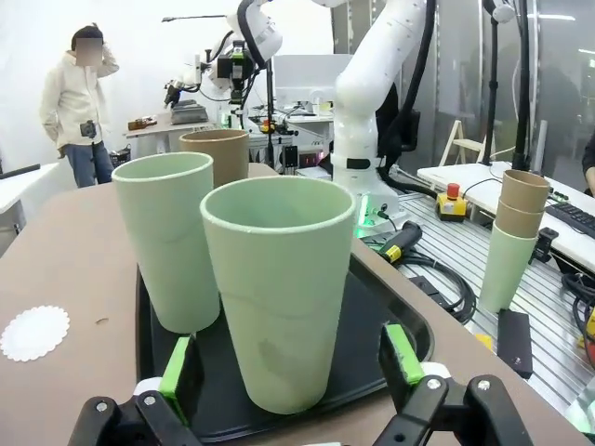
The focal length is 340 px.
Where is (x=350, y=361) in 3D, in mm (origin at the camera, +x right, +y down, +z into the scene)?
(47, 117, 273)

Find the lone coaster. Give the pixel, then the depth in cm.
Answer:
(36, 332), 28.2 cm

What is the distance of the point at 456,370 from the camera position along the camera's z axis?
256mm

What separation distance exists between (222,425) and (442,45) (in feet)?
11.57

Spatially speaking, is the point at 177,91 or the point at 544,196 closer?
the point at 544,196

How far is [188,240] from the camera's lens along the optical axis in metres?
0.26

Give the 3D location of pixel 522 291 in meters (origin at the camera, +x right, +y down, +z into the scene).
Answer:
(0.467, 0.133, 0.572)

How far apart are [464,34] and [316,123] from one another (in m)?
1.72

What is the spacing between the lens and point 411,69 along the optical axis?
3264mm

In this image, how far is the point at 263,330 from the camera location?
0.592ft

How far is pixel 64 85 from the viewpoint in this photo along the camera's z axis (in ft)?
4.92

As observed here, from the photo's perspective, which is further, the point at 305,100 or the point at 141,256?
the point at 305,100

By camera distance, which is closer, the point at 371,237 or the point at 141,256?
the point at 141,256

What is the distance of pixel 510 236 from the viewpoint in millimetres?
459

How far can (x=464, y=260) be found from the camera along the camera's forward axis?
2.265 ft

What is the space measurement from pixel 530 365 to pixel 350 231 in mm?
432

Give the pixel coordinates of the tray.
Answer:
[397, 317]

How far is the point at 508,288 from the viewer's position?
0.49 meters

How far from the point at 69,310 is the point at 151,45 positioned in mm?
2871
